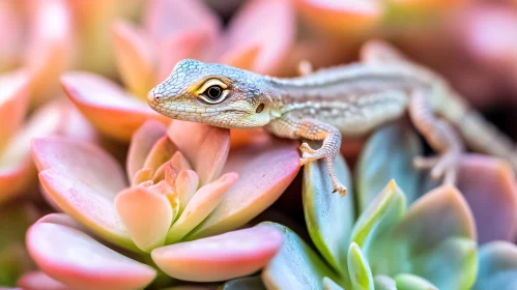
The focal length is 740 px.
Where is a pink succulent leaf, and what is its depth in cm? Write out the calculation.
Pixel: (220, 255)
Opposite edges: (158, 265), (281, 243)
Size in the image = √((281 - 158)² + (265 - 243)²) = 125 px
Real size ≈ 1.8 cm
Depth = focal length × real size / size in the image = 740 × 1.8 / 125 = 10.7 cm
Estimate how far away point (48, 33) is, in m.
0.15
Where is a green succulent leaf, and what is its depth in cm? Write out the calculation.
Pixel: (328, 211)
Opposite edges: (321, 160), (337, 270)
Size in the image = √((337 - 321)² + (270 - 160)²) = 111 px
Real size ≈ 1.8 cm
Depth = focal length × real size / size in the image = 740 × 1.8 / 111 = 12.0 cm
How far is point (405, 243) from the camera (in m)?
0.13
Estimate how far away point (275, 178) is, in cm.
11.4
